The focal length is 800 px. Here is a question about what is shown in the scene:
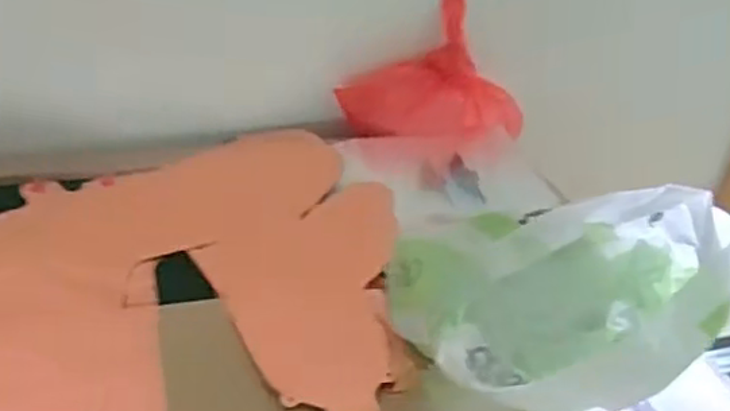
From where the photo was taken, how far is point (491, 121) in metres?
0.99

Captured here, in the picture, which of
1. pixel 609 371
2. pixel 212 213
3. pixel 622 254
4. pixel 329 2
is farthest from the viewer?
pixel 329 2

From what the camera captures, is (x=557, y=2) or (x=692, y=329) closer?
(x=692, y=329)

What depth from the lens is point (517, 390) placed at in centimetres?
62.4

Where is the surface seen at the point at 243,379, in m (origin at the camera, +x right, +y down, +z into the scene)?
(-0.099, 0.142, 0.649)

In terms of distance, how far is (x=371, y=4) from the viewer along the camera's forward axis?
3.216 feet

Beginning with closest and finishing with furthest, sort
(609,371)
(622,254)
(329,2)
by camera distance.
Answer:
1. (609,371)
2. (622,254)
3. (329,2)

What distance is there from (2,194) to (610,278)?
0.62 m

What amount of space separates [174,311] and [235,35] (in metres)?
0.39

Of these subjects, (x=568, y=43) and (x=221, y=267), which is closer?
(x=221, y=267)

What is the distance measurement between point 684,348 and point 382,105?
50.6cm

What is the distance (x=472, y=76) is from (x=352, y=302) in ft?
1.20

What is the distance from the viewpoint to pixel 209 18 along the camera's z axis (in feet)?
3.13

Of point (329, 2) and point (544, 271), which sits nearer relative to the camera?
point (544, 271)

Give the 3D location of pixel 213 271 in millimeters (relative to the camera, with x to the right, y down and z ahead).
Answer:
(-149, 66, 795)

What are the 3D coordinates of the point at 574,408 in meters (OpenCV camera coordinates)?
(0.161, 0.157, 0.610)

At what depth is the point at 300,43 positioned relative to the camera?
98.5cm

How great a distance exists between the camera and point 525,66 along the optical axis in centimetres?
94.5

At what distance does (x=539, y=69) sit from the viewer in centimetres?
93.5

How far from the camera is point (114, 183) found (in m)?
0.88

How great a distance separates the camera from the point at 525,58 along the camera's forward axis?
94.3cm

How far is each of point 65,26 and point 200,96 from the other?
0.17m

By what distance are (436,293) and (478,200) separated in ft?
0.88
